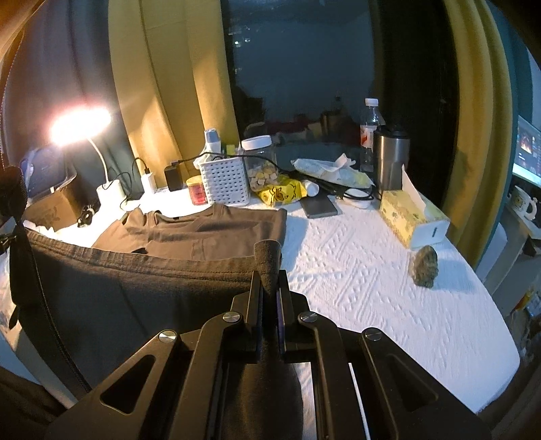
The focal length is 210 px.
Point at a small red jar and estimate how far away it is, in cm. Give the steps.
Location: (197, 189)
Edge pixels: (192, 176), (200, 205)
Size in the image = sqrt((200 - 192)^2 + (205 - 176)^2) = 30 px
Actual size ≈ 7.5 cm
Distance from the camera = focal length * actual size / size in the image = 210 * 7.5 / 30 = 52.5 cm
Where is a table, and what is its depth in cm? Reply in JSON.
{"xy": [388, 288], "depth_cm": 23.8}
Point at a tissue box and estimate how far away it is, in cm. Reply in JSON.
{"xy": [412, 216], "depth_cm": 27.8}
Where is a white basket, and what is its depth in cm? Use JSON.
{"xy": [224, 180], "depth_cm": 44.1}
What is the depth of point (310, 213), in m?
0.406
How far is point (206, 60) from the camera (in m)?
0.339
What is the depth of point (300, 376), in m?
0.165
